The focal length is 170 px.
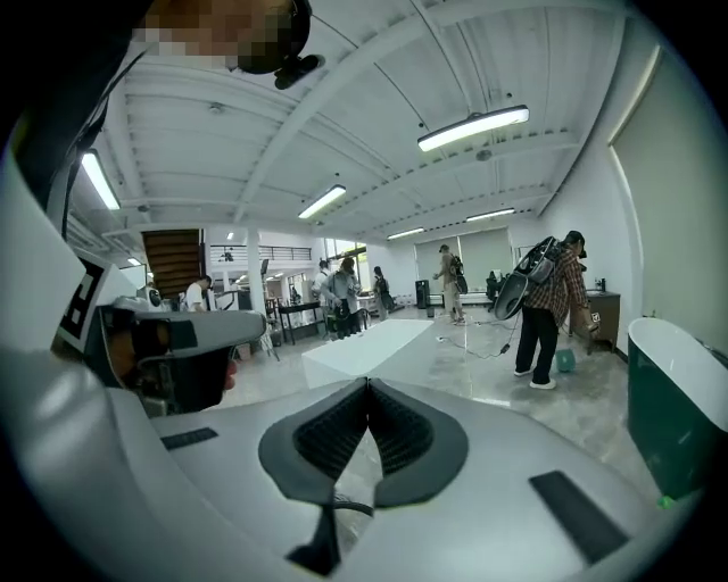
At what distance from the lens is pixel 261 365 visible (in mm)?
2576

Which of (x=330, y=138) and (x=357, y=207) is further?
(x=357, y=207)

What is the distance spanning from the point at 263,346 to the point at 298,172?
11.170ft

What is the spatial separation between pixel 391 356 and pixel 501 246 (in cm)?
497.4

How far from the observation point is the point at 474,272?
470.3 cm

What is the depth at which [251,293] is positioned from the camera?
132.45 inches

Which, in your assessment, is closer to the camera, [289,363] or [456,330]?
[289,363]

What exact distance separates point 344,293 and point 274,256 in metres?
3.887

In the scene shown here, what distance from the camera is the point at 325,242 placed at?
5.164 meters

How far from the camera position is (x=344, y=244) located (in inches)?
204.61

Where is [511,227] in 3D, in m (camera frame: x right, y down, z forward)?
(4.086, -1.870, 3.813)

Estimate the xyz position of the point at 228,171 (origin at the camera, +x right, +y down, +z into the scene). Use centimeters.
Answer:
(-194.5, -173.8, 171.7)

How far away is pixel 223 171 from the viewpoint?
1.682 metres

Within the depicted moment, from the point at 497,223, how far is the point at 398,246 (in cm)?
310.4

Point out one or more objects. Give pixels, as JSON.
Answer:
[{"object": "green tub", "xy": [684, 421]}]

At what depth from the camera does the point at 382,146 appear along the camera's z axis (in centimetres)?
183.7

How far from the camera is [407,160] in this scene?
2.167 metres

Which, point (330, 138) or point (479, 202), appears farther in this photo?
point (479, 202)
